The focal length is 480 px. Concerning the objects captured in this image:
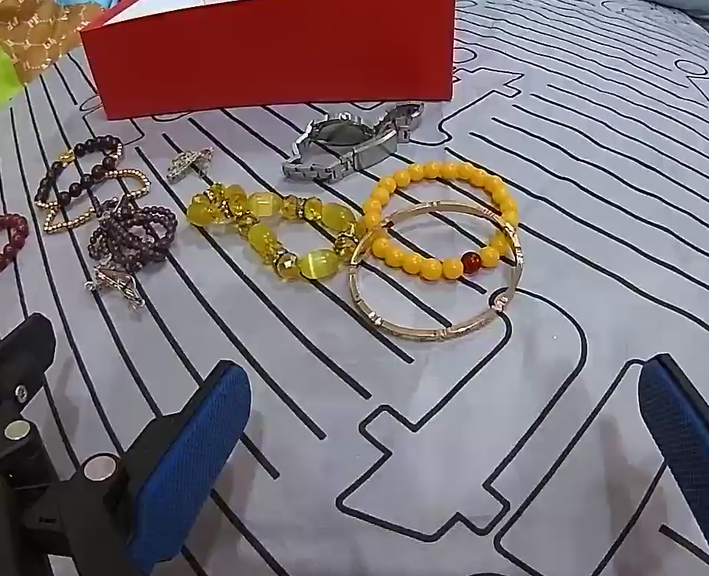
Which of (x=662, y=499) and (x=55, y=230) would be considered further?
(x=55, y=230)

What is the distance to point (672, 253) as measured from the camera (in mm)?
159

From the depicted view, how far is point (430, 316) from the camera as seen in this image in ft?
0.526

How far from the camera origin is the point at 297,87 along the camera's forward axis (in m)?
0.252

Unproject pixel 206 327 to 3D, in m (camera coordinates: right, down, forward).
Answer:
(-0.054, 0.015, 0.168)

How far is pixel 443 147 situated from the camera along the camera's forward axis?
0.221 meters

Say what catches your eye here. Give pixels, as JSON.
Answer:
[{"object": "thin gold metal bangle", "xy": [435, 271]}, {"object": "opaque yellow beaded bracelet", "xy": [439, 221]}]

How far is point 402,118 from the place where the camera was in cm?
22.4

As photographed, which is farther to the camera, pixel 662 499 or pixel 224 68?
pixel 224 68

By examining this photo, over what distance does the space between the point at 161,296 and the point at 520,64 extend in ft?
0.817

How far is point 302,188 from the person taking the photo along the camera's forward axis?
0.213 meters

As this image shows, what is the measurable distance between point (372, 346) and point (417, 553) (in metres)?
0.068

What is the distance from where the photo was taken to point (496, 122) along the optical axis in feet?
0.753

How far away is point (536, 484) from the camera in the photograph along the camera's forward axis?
11.8cm

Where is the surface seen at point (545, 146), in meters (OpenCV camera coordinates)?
(0.091, -0.068, 0.212)

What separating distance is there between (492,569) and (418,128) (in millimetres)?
201

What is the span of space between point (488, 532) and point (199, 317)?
0.120m

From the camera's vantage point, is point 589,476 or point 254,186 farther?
point 254,186
